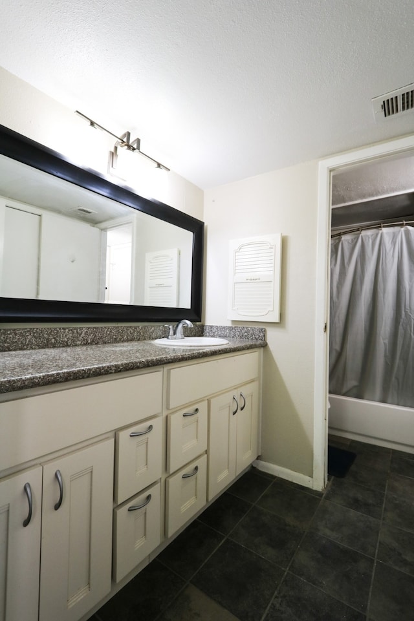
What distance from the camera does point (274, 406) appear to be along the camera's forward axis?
180 centimetres

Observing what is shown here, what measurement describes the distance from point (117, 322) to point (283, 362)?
1.07 meters

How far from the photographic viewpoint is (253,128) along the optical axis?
1.43 m

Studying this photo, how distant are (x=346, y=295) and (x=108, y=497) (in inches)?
95.3

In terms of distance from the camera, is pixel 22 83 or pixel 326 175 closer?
pixel 22 83

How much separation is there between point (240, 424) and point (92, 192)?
1.51 meters

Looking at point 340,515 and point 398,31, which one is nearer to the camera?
point 398,31

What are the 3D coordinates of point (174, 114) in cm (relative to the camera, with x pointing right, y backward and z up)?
(-16, -134, 97)

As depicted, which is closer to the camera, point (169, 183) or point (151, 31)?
point (151, 31)

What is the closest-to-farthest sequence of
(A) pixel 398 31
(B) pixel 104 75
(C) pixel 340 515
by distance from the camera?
(A) pixel 398 31 < (B) pixel 104 75 < (C) pixel 340 515

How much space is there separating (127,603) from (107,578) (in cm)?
17

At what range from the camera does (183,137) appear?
1.51 meters

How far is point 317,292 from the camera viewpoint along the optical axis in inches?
65.4

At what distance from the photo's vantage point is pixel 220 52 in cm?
102

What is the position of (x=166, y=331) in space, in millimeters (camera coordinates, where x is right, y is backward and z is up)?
(-271, -1820, -143)

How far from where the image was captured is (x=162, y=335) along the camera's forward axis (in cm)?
179

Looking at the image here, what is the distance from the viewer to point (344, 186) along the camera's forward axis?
2.07 meters

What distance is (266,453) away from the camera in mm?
1830

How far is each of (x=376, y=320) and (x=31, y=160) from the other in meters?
2.63

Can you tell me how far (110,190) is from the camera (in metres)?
1.47

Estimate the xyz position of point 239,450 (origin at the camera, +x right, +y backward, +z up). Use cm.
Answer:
(19, -158, -81)

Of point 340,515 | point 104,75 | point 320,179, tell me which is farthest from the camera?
point 320,179

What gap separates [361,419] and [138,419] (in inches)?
82.4
